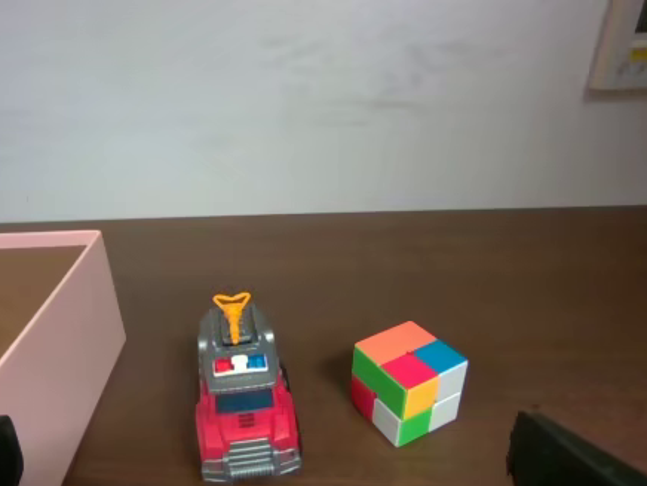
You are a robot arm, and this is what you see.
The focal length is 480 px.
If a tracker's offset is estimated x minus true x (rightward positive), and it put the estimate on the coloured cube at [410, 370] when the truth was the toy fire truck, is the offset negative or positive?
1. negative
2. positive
2.
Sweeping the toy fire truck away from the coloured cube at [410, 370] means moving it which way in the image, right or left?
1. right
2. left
2.
